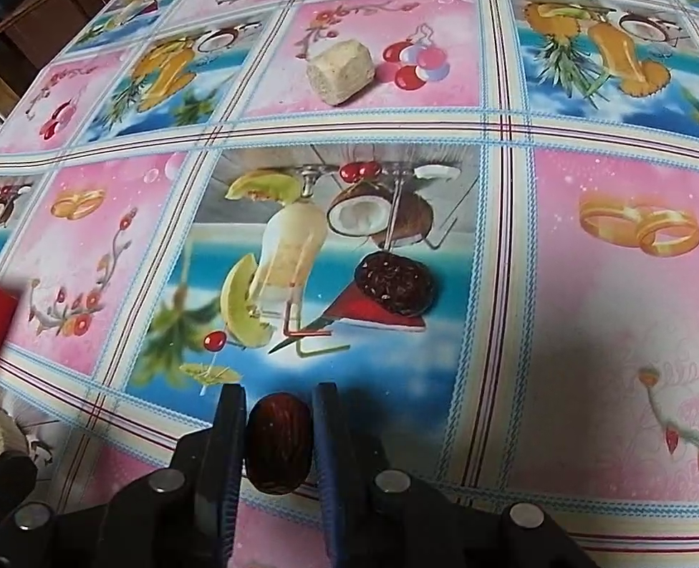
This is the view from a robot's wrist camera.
Compare the surface at (x=343, y=193) with the surface at (x=543, y=364): which one is closer to the camera? Use a full sentence. Looking at the surface at (x=343, y=193) and the surface at (x=543, y=364), the camera sits closer to the surface at (x=543, y=364).
the camera and the surface at (x=483, y=354) less than 280 mm apart? Return a boolean. true
I'd like the distance from the camera to the surface at (x=503, y=152). [mm] Use a full sentence. The camera is separated from the surface at (x=503, y=152) by 167 mm.
Could you work out the distance between the surface at (x=503, y=152) and the surface at (x=483, y=354)? [mm] Use a full sentence. The estimated distance from the surface at (x=483, y=354) to the surface at (x=503, y=152) is 84 mm.
What is the distance between the camera and the surface at (x=213, y=367)? [mm] Use a full sentence. The distance from the camera to the surface at (x=213, y=367) is 155 mm.
Give me the range from the camera to the surface at (x=460, y=360). [mm] Use a full sentence. The surface at (x=460, y=360) is at a depth of 135 mm.
How much distance separates the camera from the surface at (x=384, y=350)? [mm] Use a full sentence. The surface at (x=384, y=350) appears at a camera distance of 143 mm.
